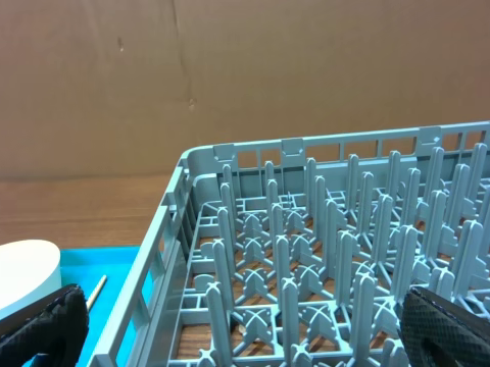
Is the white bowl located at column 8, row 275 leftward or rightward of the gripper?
left
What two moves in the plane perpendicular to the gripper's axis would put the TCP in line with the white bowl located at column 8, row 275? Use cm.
24.0 cm left and 15.5 cm down
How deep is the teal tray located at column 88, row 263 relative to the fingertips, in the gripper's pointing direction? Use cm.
26.1 cm
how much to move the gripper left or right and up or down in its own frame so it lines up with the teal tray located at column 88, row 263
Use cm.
19.6 cm left and 19.4 cm down
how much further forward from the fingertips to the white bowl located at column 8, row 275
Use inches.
7.5 in
